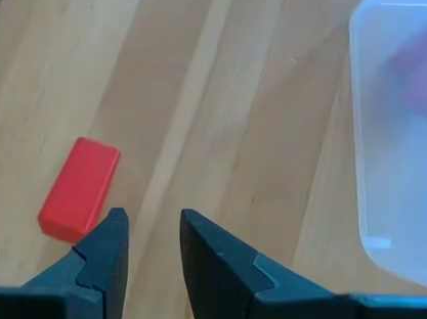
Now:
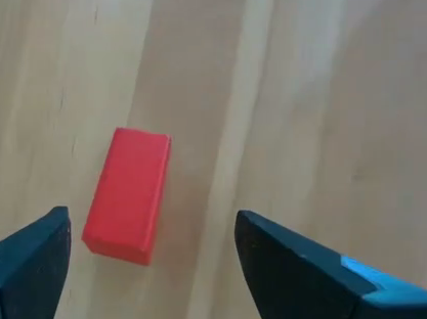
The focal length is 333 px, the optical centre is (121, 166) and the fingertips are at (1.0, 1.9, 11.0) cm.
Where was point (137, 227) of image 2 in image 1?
[82, 215]
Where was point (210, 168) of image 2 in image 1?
[147, 177]
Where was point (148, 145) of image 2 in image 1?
[102, 154]
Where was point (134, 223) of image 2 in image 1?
[80, 211]
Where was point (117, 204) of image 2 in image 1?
[69, 196]
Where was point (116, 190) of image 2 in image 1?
[70, 185]
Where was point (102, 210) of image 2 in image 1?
[57, 198]
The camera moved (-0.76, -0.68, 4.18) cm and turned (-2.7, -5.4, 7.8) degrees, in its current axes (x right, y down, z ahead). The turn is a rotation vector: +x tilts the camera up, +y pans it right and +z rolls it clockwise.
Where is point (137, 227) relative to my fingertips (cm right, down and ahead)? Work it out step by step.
Same point in image 1: (82, 215)
Lens distortion: small
With the camera's turn undone = (82, 215) rotated by (2.7, 5.4, -7.8) degrees = (119, 202)
Shift in y = 202 − 227 = -25 px
Pixels from centre = 202 − 166 = 36 px
Depth = (focal length × move down − pixels from centre × move ahead) / shift = (333 × (-0.68) − 36 × 4.18) / (-25) = (-226.44 − 150.48) / (-25) = -376.92 / (-25) = 15.1 cm
Right of the camera = (x − centre x) × depth / focal length = (137 − 121) × 15.1 / 333 = 0.7 cm
Down from the camera = (y − centre y) × depth / focal length = (227 − 166) × 15.1 / 333 = 2.8 cm
From the fingertips = (right, down, depth) − fingertips = (0.7, 2.8, 15.1) − (1.0, 1.9, 11.0) = (-0.3, 0.9, 4.1) cm
If I closed now, would that point be between the fingertips? no
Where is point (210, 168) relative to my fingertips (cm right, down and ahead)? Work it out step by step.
Same point in image 1: (147, 177)
Lens distortion: small
With the camera's turn undone = (147, 177) rotated by (2.7, 5.4, -7.8) degrees = (179, 156)
Shift in x = 179 − 210 = -31 px
Pixels from centre = 179 − 121 = 58 px
Depth = (focal length × move right − pixels from centre × move ahead) / shift = (333 × (-0.76) − 58 × 4.18) / (-31) = (-253.08 − 242.44) / (-31) = -495.52 / (-31) = 16.0 cm
Right of the camera = (x − centre x) × depth / focal length = (210 − 121) × 16.0 / 333 = 4.3 cm
Down from the camera = (y − centre y) × depth / focal length = (168 − 166) × 16.0 / 333 = 0.1 cm
From the fingertips = (right, down, depth) − fingertips = (4.3, 0.1, 16.0) − (1.0, 1.9, 11.0) = (3.3, -1.8, 5.0) cm
If I closed now, would that point be between the fingertips? no
